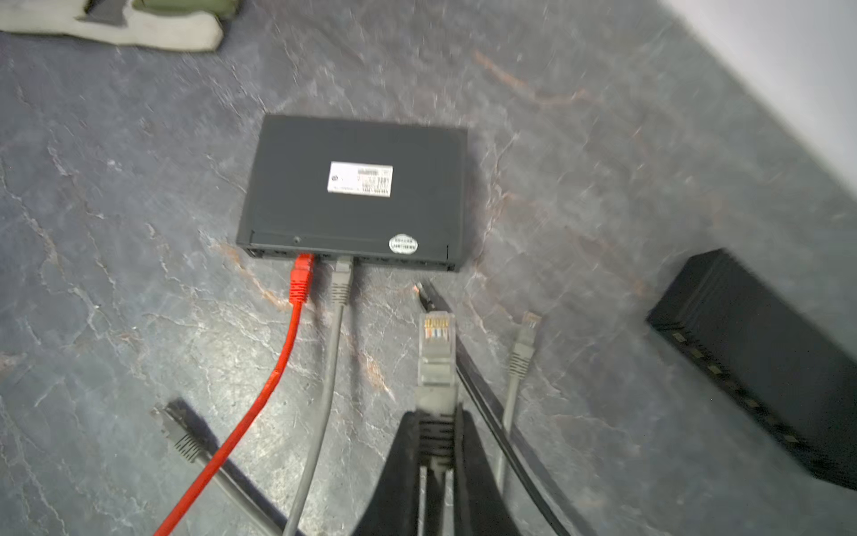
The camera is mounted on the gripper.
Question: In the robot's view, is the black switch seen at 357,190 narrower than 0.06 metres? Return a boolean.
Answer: false

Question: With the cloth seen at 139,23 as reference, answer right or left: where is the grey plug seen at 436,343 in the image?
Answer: right

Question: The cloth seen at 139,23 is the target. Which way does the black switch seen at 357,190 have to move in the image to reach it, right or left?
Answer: left

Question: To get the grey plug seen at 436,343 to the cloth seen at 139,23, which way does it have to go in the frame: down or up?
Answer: up

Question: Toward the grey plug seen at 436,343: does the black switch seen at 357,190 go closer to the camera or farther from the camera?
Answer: closer

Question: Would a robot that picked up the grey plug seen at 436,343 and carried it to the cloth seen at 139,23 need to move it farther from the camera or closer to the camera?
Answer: farther

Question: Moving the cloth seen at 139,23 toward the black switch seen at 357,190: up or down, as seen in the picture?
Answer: down

